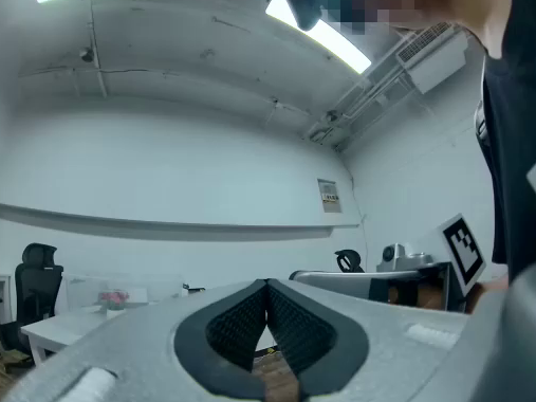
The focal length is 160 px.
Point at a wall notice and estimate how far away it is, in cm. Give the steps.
Position in the image: (329, 194)
Edges: (326, 179), (332, 212)
Size in the image = sqrt((332 - 326)^2 + (212 - 179)^2) = 34 px
Actual size: about 51.9 cm
Depth = focal length * actual size / size in the image = 160 * 51.9 / 34 = 244.2 cm
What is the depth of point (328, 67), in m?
1.649
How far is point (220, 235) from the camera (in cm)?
163.8
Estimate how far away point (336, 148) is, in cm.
291.3
